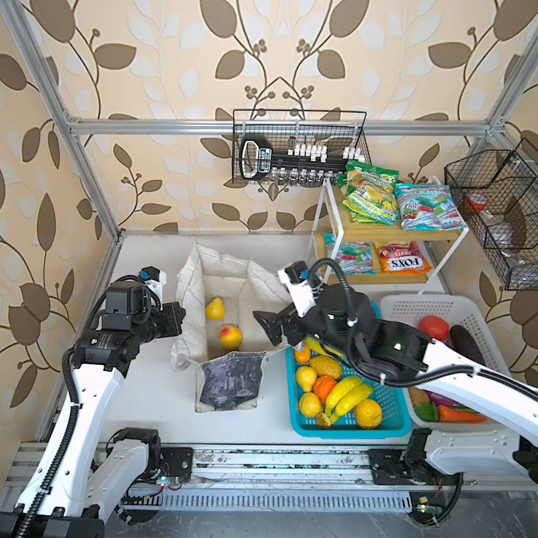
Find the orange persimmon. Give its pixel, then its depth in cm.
(323, 385), 81.4 cm
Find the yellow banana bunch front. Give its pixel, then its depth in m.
(347, 393), 0.788 m
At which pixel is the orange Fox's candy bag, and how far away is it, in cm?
(399, 258), 91.2 cm
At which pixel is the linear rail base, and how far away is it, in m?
(187, 470), 0.747 m
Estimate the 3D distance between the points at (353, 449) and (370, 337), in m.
0.429
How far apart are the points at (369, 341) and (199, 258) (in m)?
0.469
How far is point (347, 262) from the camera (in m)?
0.893
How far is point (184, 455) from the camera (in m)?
0.765
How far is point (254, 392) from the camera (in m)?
0.760
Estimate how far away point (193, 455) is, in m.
0.766
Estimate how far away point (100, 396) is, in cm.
45.7
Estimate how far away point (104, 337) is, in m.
0.510
